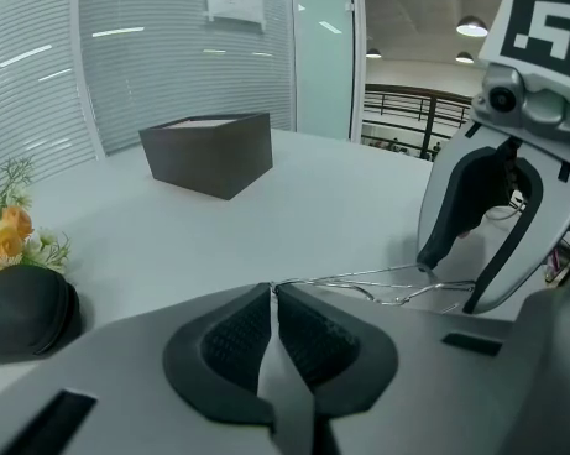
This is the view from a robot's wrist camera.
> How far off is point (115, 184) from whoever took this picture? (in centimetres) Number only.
29.1
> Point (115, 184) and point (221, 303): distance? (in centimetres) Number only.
39.6
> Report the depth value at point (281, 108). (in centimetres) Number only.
101.2
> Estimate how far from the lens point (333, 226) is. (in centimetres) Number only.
19.8
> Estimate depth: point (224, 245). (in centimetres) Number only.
17.9
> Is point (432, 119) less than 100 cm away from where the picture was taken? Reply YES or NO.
NO.
